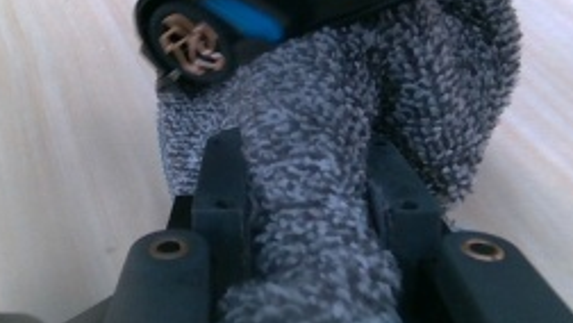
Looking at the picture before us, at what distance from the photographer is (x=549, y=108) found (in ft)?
0.585

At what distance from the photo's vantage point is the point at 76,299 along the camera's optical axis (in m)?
0.160

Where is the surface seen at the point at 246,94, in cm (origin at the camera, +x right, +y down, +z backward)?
(-0.8, -1.3, -9.4)

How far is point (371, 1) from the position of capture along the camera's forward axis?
0.092 meters

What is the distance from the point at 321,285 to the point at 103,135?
152mm

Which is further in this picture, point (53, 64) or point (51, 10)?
point (51, 10)

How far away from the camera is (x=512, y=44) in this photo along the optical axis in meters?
0.104

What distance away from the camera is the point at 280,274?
0.235ft

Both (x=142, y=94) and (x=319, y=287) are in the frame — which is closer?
(x=319, y=287)

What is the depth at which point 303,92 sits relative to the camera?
0.287 feet

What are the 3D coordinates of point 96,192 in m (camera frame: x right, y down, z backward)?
(-0.071, 0.011, -0.181)

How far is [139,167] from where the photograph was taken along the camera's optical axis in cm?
18.5

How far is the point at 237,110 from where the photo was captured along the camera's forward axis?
9.7cm

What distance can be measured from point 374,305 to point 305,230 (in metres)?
0.015

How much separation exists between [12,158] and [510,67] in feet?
0.602

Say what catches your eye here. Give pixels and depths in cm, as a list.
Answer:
- grey cloth (339, 164): 8.3 cm

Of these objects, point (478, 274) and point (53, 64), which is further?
point (53, 64)

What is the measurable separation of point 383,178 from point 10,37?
8.91 inches
